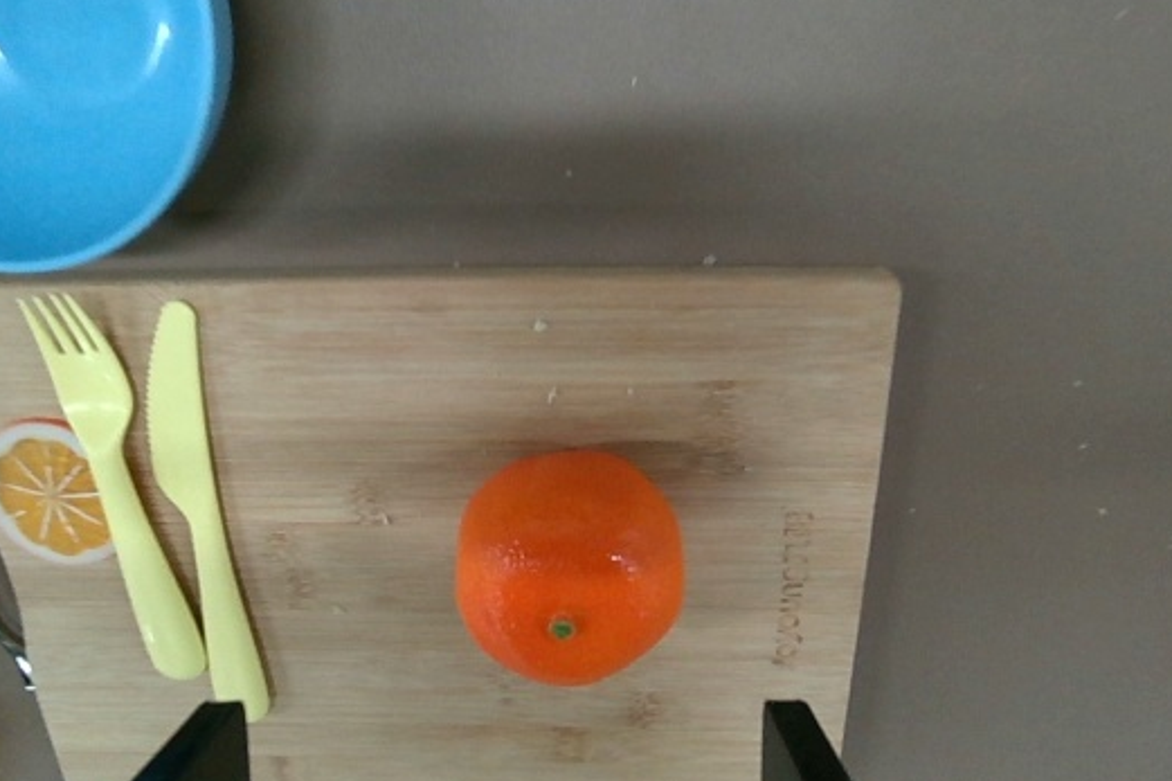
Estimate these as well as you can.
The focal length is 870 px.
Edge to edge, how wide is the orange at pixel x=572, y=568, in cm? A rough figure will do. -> 7 centimetres
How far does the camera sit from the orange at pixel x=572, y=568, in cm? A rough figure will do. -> 25 centimetres
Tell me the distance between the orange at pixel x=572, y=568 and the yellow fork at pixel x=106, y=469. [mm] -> 170 millimetres
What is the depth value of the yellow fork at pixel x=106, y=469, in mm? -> 302 millimetres
